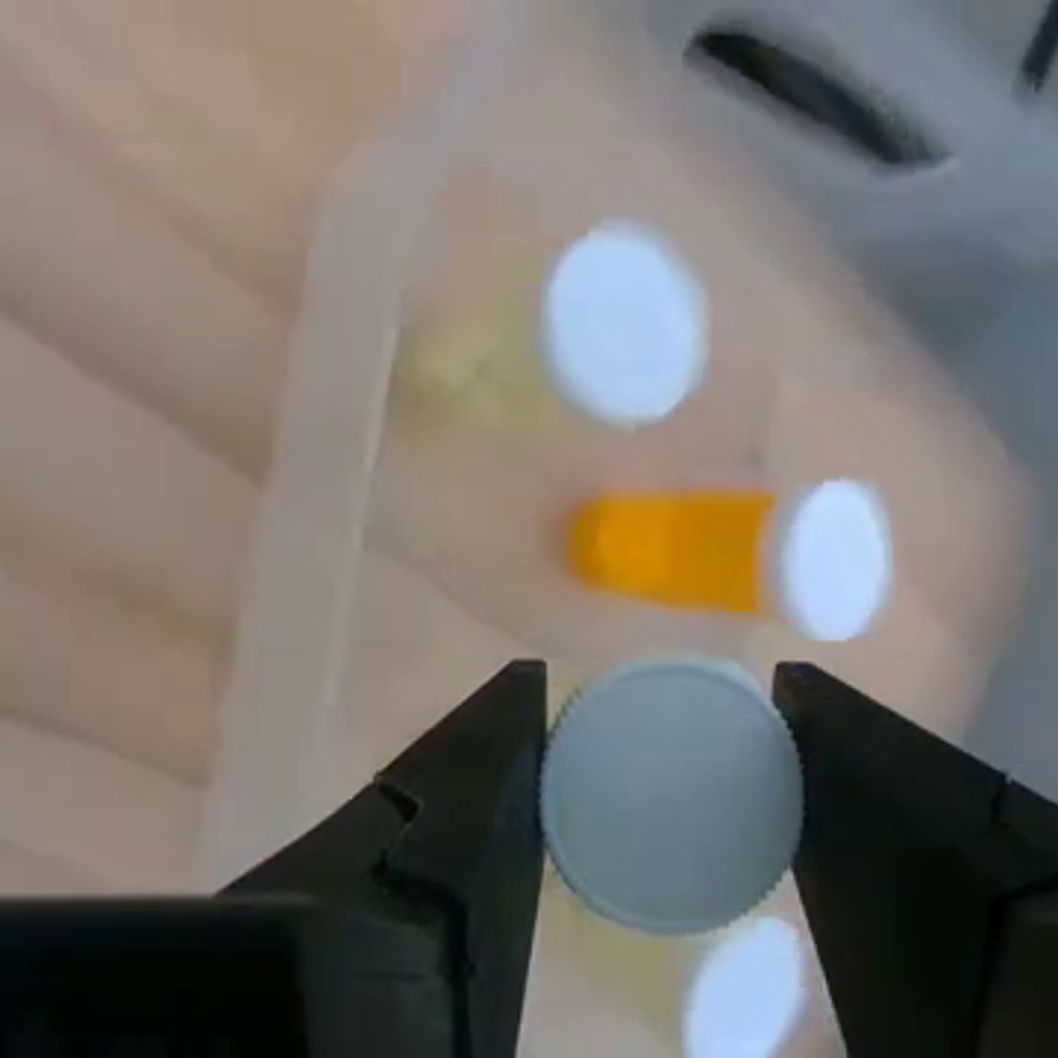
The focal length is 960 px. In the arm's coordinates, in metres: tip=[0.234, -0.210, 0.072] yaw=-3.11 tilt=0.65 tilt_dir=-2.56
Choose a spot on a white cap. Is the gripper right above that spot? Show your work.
White cap: at (671, 792)
Where the gripper would land: (383, 616)
Error right in the image ≈ -0.010 m, after correcting for the viewing angle (in raw pixels, the point is right of the landing spot)
Error up in the image ≈ -0.007 m
Image right, in the arm's axes = (cos(yaw), sin(yaw)) = (cos(-3.11), sin(-3.11)) = (-1.000, -0.032)
Image up, in the arm's axes = (-sin(yaw), cos(yaw)) = (0.032, -1.000)
Move = error right × image right + error up × image up = -0.010 × (-1.000, -0.032) + (-0.007) × (0.032, -1.000) = (0.010, 0.007) m
Target = tip + move = (0.234, -0.210) + (0.010, 0.007) = (0.244, -0.203) m
Length of the move = √(0.010² + 0.007²) = 0.012 m
Lined up (within 0.02 m)? 0.012 < 0.02, so yes
